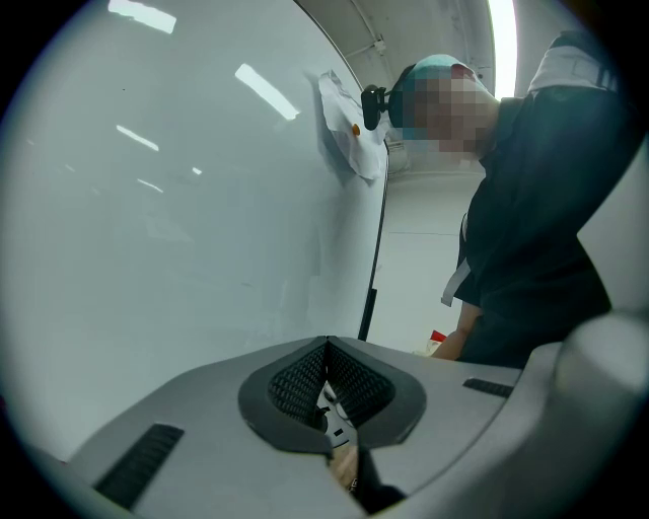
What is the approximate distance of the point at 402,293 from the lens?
166.1 cm

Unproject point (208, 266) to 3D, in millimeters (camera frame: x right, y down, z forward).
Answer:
(-103, 6, 116)

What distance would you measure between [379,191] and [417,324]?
1650 mm

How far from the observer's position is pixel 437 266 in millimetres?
1536

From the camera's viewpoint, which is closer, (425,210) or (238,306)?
(238,306)

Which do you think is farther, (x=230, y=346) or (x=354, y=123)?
(x=354, y=123)

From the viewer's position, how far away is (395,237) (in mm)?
1868

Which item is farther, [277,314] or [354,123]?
[354,123]

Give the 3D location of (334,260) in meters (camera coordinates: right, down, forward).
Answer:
(0.016, 0.001, 0.268)

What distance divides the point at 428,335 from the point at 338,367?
73.84 inches

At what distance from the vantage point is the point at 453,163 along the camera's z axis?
1544mm

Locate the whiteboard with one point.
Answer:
(183, 203)

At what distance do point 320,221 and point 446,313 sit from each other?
185.1cm

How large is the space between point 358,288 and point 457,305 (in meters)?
1.71

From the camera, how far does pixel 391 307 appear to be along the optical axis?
5.505ft

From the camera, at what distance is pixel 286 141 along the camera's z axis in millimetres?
160

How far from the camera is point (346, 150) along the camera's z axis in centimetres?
22.2

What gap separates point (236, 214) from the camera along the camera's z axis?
0.431ft
